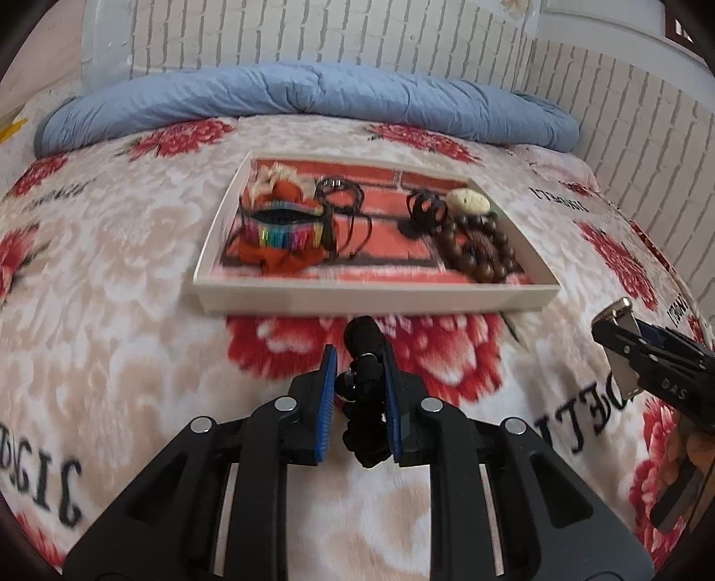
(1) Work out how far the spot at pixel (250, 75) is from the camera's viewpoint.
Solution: 527 millimeters
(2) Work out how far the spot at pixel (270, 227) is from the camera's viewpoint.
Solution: 187 millimeters
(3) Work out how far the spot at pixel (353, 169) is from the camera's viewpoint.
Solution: 356 millimeters
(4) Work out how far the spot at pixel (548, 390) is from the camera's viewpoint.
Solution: 179 millimeters
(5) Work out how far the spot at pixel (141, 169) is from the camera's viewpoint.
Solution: 327 millimeters
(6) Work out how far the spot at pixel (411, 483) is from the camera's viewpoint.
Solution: 125 millimeters
